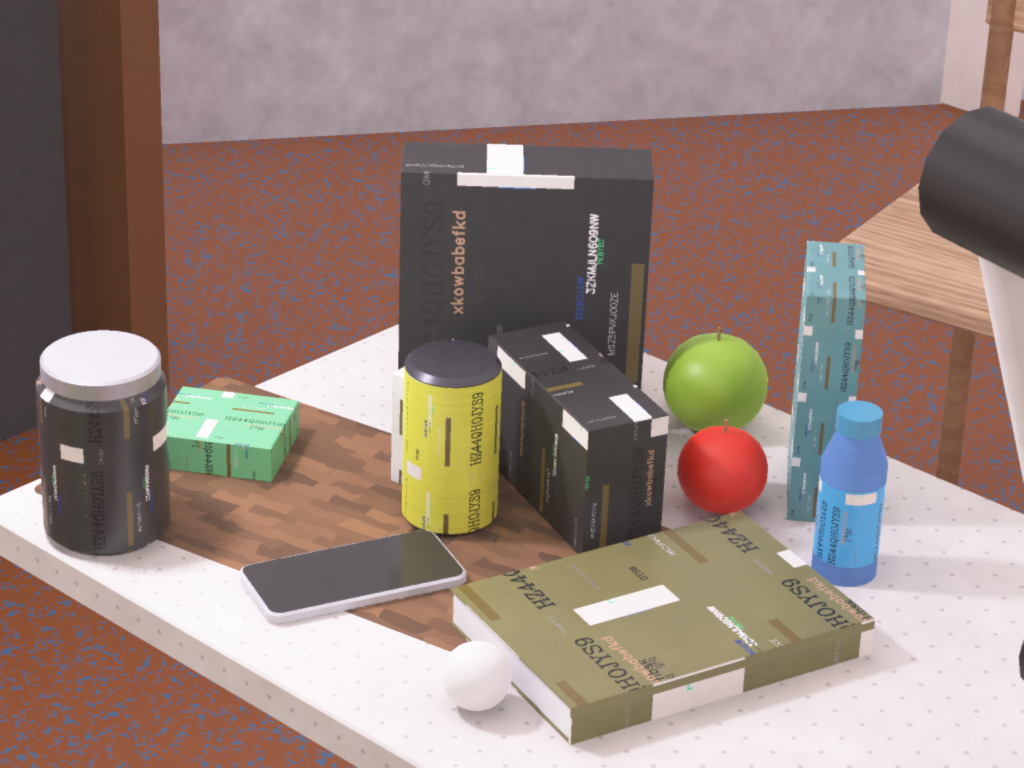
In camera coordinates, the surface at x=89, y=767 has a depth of 2.8 metres.
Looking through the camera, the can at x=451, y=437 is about 1.8 metres away.
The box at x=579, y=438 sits 1.8 metres from the camera.
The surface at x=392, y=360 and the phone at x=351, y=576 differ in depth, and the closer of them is the phone at x=351, y=576.
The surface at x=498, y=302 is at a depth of 2.0 metres.
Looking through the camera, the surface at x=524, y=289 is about 2.0 metres away.
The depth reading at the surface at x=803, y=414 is 1.9 metres.
